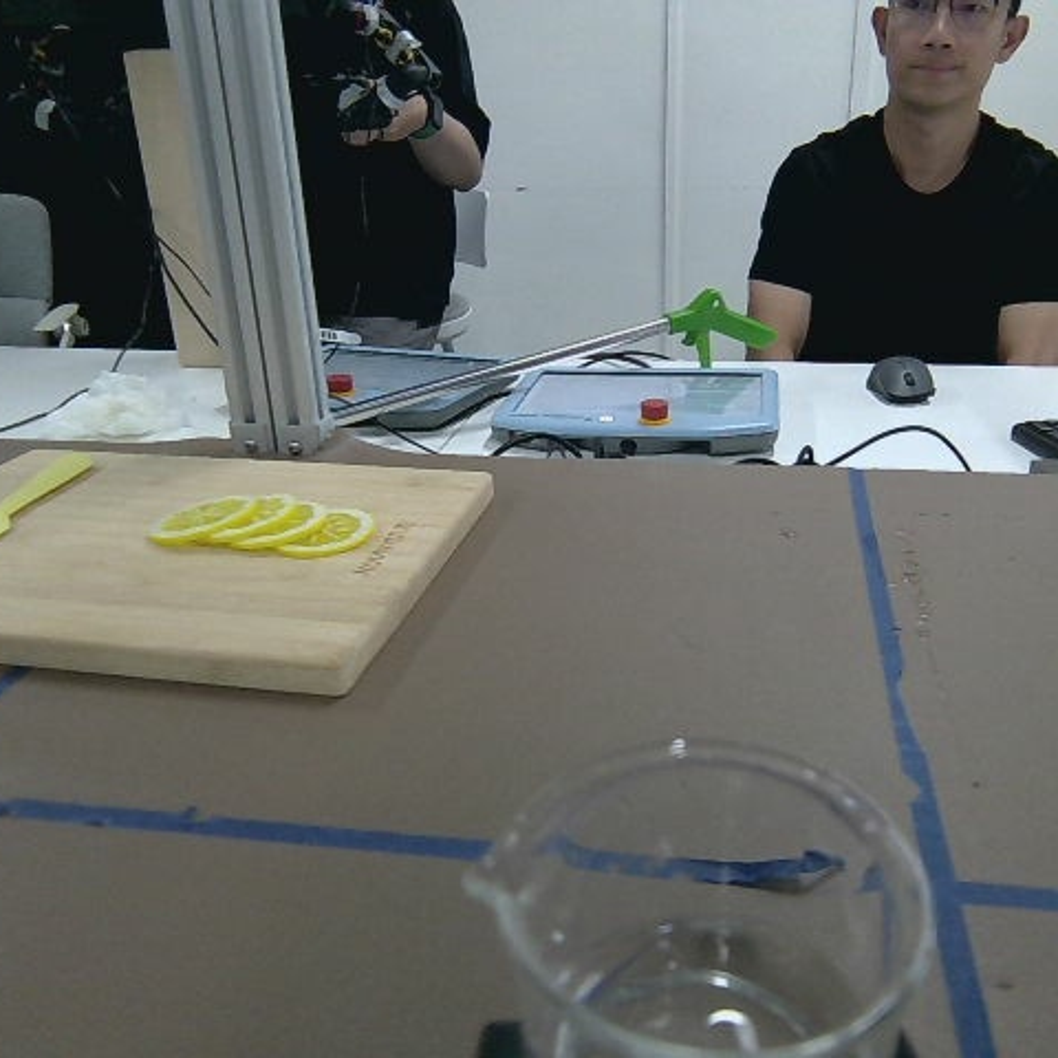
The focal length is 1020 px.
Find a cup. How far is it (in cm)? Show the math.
Pixel: (697, 898)
Edges: (479, 898), (929, 898)
Apparent span = 929 - 479 = 450 px
Actual span: about 14.3 cm
Depth = focal length * actual span / apparent span = 1020 * 14.3 / 450 = 32.4 cm
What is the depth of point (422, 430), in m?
1.111
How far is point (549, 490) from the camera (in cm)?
66.5
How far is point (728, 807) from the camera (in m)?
0.362
